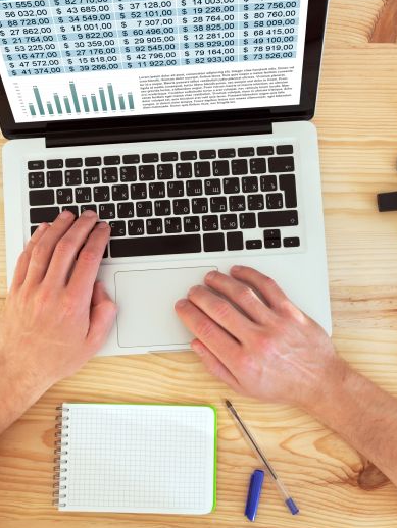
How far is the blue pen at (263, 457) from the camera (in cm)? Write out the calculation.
Opposite edges: (225, 398), (297, 514)
True span parallel to the image plane ≈ 19.6 cm
Span in the image = √((297 − 225)² + (514 − 398)²) = 137 px
Focal length ≈ 620 px
Depth = focal length × true span / span in the image = 620 × 19.6 / 137 = 88.7 cm
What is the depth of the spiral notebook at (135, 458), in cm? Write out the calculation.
Opposite edges: (55, 460), (217, 460)
True span parallel to the image plane ≈ 23.2 cm
Span in the image = 217 − 55 = 162 px
Depth = focal length × true span / span in the image = 620 × 23.2 / 162 = 88.8 cm
